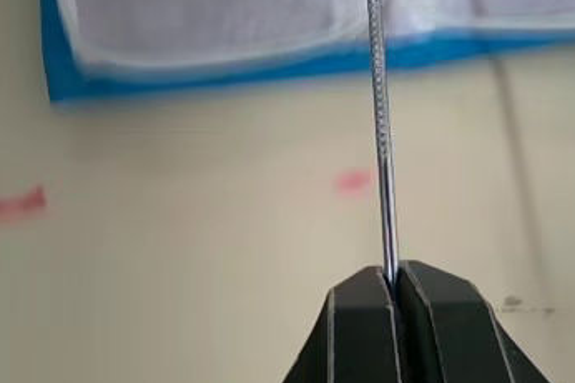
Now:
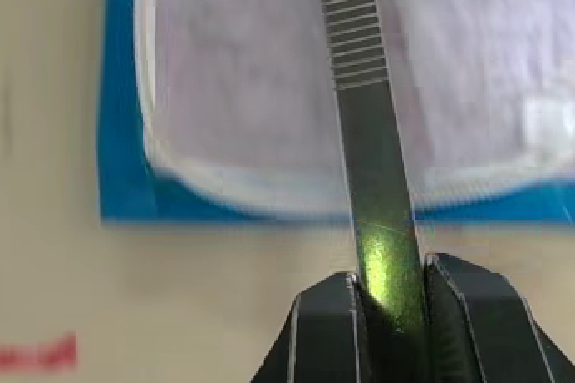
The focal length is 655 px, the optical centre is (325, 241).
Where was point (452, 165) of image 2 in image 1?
[288, 38]
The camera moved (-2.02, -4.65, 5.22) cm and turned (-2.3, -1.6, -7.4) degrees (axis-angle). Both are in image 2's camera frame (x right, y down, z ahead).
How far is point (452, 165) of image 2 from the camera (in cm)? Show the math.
In image 1: (288, 38)
Lens distortion: small
Without the rotation = (288, 38) rotated by (2.3, 1.6, 7.4) degrees = (334, 7)
Disparity in y = 7 - 165 = -158 px
Pixels from centre = 7 - 241 = -234 px
Depth = (focal length · move down - pixels from centre · move ahead) / disparity = (655 · (-4.65) - (-234) · 5.22) / (-158) = (-3045.75 - (-1221.48)) / (-158) = -1824.27 / (-158) = 11.5 cm
